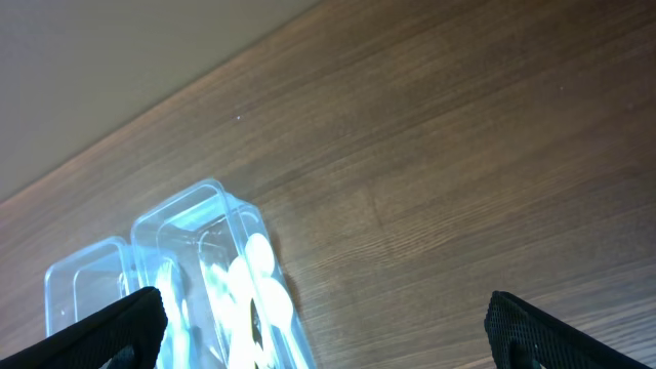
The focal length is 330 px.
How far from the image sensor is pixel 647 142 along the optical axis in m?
0.337

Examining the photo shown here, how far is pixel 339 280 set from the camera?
1.308 ft

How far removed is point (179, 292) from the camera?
45.8 centimetres

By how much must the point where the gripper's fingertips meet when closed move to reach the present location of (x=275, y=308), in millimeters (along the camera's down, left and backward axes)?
(119, 61, -314)

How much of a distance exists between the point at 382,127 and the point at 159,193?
0.350m

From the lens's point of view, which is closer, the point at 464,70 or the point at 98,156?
the point at 464,70

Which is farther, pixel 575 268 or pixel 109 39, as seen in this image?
pixel 109 39

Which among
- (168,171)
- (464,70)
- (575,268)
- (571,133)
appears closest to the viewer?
(575,268)

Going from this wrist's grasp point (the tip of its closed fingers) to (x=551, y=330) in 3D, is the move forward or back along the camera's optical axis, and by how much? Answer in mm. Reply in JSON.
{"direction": "back", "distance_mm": 26}

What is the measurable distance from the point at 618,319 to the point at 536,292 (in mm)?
69

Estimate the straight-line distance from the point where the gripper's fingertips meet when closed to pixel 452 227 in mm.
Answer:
315

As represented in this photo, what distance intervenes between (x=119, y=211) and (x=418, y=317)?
470 millimetres

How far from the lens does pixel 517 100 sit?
38.5cm

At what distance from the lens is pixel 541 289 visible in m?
0.336

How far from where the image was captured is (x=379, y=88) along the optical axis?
1.442 ft

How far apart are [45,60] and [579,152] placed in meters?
0.651

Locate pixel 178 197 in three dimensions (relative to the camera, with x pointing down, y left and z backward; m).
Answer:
(0.016, 0.168, -0.381)

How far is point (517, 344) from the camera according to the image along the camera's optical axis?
0.080 meters

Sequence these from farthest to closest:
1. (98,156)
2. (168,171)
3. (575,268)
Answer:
(98,156), (168,171), (575,268)

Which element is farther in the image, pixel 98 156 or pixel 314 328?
pixel 98 156

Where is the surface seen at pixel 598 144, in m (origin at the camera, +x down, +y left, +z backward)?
(-0.042, -0.291, -0.350)

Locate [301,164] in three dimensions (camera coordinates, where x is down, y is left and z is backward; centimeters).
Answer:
(-2.5, 3.1, -44.9)

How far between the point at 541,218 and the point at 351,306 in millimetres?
229

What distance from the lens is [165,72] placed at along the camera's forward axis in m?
0.513

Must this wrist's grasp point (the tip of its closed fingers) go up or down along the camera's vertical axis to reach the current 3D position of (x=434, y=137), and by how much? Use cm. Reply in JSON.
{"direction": "up", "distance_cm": 9.0}

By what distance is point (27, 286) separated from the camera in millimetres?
548

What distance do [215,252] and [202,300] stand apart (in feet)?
0.215
